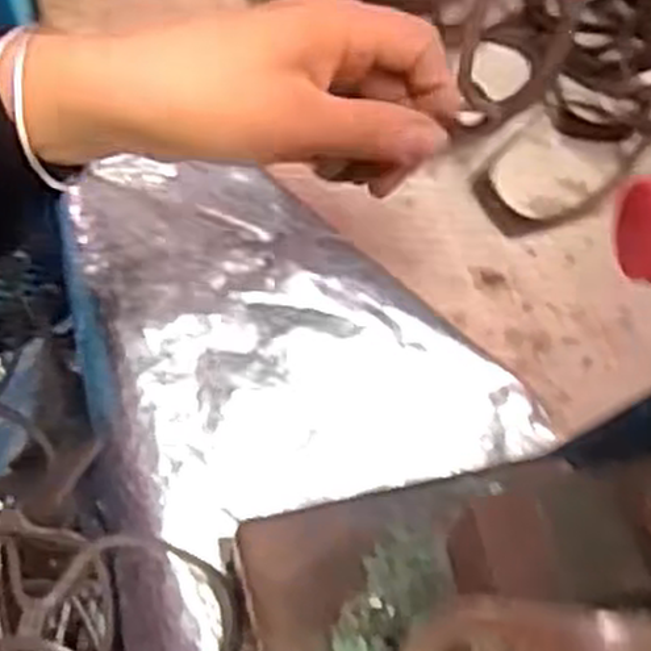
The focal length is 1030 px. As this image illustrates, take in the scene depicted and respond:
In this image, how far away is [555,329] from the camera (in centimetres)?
48.3

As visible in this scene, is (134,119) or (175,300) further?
(175,300)

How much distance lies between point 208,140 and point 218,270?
11.4cm

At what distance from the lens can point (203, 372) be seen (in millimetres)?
448

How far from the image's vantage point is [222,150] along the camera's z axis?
36.2cm

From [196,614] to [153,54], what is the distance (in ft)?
0.708

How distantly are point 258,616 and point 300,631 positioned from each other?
0.053ft

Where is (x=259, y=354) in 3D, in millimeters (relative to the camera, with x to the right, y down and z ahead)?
(-29, 13, 453)

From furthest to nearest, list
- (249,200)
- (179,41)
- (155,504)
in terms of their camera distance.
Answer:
(249,200)
(155,504)
(179,41)

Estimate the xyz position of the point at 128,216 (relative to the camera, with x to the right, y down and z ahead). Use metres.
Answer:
(-0.093, -0.051, 0.479)

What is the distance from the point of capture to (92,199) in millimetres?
483

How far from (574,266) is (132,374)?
215mm

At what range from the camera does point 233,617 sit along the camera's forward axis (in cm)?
39.6

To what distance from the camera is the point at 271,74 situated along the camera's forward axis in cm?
35.1

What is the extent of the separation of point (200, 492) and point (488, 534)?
20.0cm

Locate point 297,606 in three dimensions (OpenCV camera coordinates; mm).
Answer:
(-10, 101, 371)

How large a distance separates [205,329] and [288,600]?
0.442 feet

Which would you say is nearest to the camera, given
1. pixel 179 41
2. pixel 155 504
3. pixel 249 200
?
pixel 179 41

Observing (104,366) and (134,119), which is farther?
(104,366)

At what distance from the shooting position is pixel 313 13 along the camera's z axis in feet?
1.197

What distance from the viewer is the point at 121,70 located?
13.79 inches

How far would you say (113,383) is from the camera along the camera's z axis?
45.4 centimetres

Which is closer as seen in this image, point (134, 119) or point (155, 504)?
point (134, 119)
